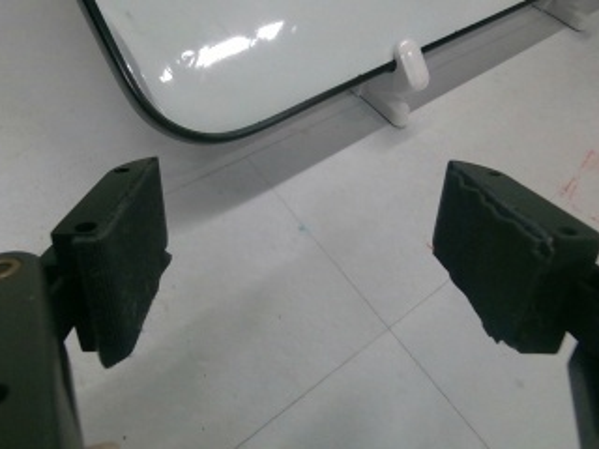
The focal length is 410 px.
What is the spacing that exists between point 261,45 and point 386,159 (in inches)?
3.06

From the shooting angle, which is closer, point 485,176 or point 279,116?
point 485,176

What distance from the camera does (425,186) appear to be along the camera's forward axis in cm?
18.5

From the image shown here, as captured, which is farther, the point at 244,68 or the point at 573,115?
the point at 573,115

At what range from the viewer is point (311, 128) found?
19.3 centimetres

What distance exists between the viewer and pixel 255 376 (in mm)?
130

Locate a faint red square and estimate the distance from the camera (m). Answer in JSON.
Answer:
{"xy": [596, 176], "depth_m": 0.205}

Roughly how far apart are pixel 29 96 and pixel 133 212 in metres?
0.143

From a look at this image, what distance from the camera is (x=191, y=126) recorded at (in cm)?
13.4

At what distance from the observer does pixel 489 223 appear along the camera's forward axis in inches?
3.47

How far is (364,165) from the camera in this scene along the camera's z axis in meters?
0.185

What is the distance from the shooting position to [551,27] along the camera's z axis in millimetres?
272

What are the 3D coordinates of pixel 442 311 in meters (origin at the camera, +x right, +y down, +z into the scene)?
(0.053, 0.032, 0.153)

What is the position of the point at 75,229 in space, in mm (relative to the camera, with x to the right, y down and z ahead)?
(-41, 1, 73)

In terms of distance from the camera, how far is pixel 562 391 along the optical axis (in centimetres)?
14.4

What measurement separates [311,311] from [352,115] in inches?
4.12

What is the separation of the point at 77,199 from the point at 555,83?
10.19 inches

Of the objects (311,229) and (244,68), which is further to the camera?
(311,229)
